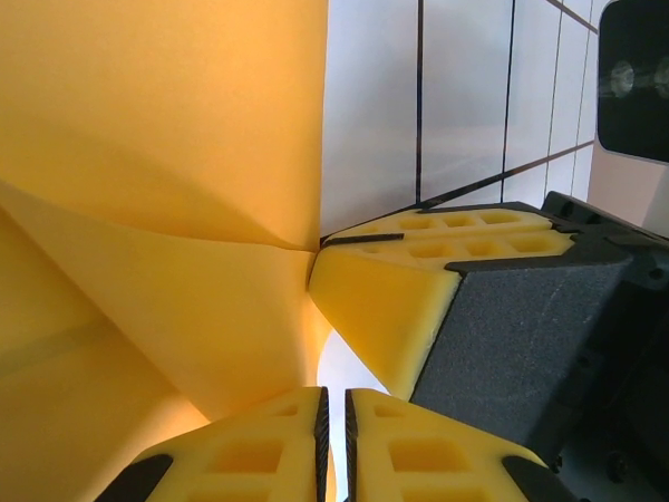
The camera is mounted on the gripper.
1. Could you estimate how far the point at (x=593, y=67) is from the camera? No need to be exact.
40 centimeters
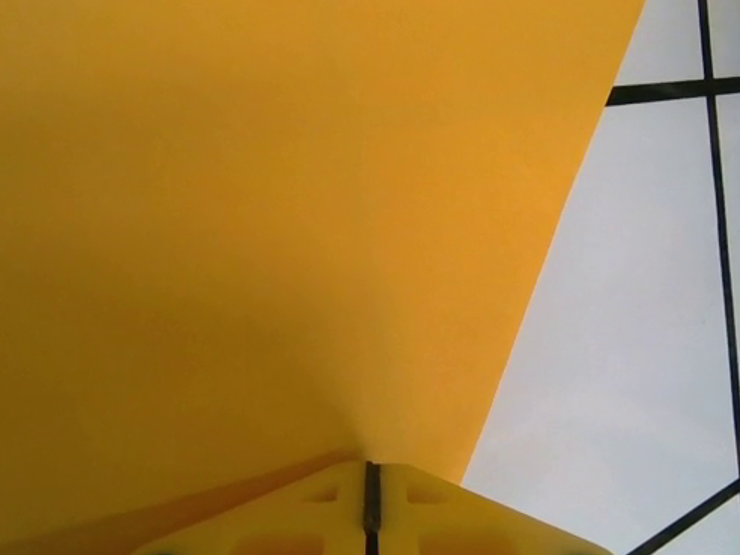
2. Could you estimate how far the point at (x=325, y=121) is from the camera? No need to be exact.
9 centimeters
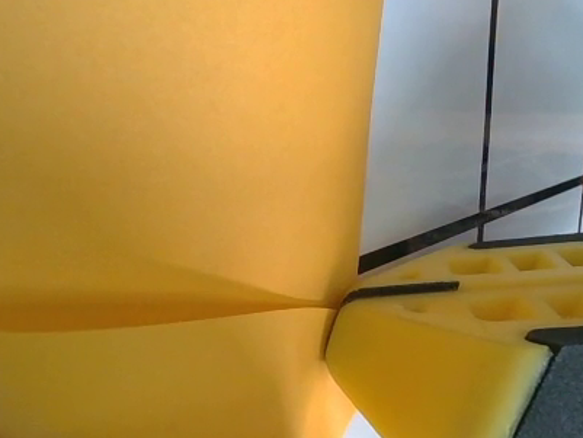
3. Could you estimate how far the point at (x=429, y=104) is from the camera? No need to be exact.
13 centimeters
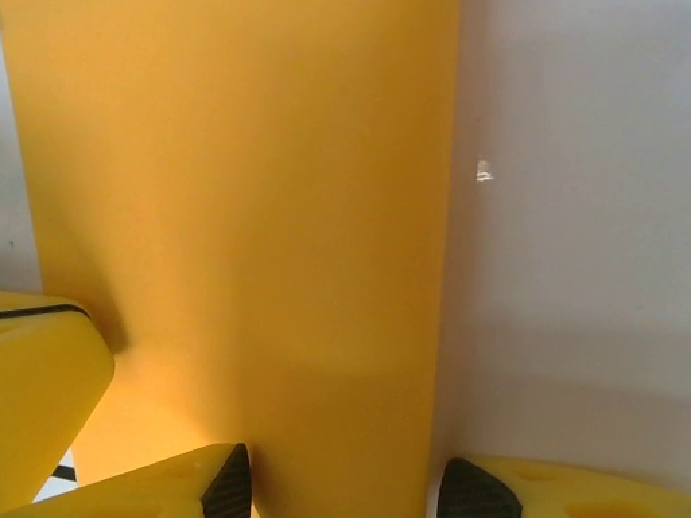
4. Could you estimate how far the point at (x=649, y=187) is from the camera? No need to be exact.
6 centimeters
